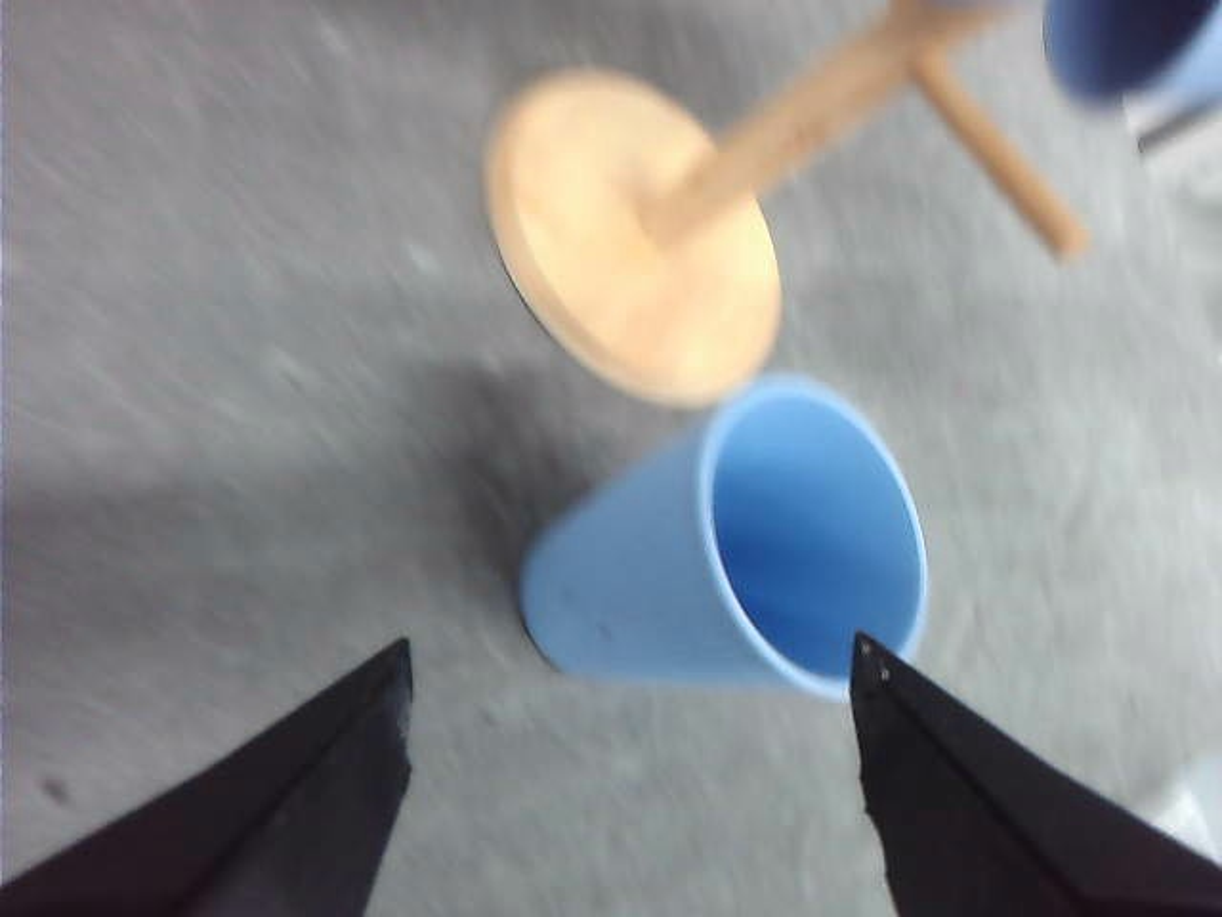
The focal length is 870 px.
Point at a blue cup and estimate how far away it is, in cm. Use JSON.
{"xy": [715, 568], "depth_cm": 20.0}
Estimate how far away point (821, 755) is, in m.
0.353
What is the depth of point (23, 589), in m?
0.211
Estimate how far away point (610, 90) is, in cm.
38.2
